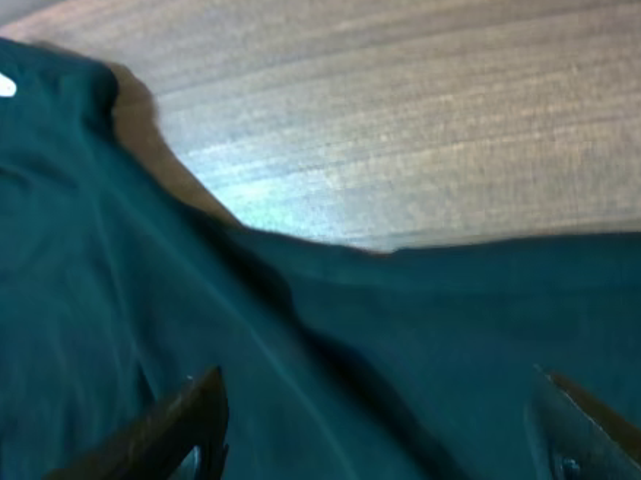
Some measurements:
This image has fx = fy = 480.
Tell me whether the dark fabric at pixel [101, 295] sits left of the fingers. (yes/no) Yes.
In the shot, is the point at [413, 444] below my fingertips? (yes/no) Yes.
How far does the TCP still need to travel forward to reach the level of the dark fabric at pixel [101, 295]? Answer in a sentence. Along where the gripper points, the separation between its tips and the dark fabric at pixel [101, 295] is 18.6 centimeters.
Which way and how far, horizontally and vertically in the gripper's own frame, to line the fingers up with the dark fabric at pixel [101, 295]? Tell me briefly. It's 18.8 centimeters left and 10.4 centimeters down.
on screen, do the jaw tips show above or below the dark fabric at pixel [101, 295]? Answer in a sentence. In the picture, the jaw tips are below the dark fabric at pixel [101, 295].
